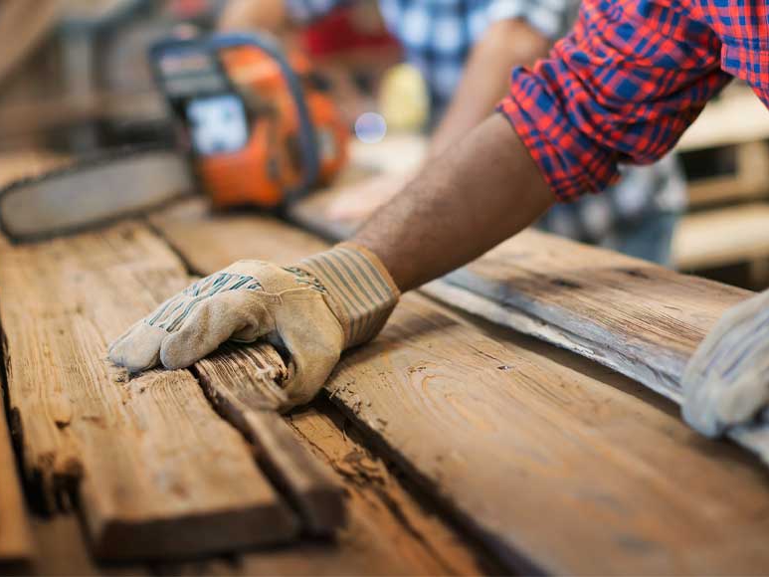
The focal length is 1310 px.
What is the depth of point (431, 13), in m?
2.288
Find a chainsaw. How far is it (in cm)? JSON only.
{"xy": [205, 148], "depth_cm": 203.5}
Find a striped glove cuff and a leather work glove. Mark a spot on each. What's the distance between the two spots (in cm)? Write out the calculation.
Striped glove cuff: at (354, 289), depth ≈ 118.3 cm
Leather work glove: at (269, 312), depth ≈ 112.1 cm
Gap across the image ≈ 7.5 cm
Depth gap = 118.3 - 112.1 = 6.2 cm
Total distance = √(gap across the image² + depth gap²) = √(7.5² + 6.2²) = 9.7 cm
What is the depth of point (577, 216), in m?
2.299
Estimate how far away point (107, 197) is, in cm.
194.9
